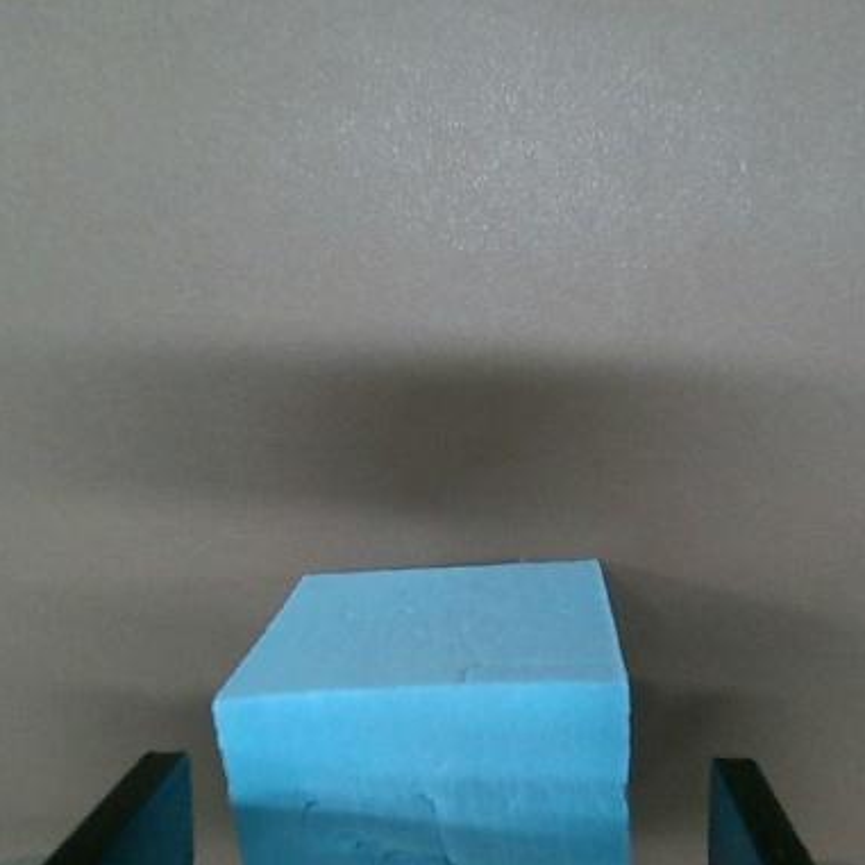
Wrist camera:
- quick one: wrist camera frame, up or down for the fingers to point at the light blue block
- Up.
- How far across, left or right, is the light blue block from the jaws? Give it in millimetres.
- Left by 2 millimetres.
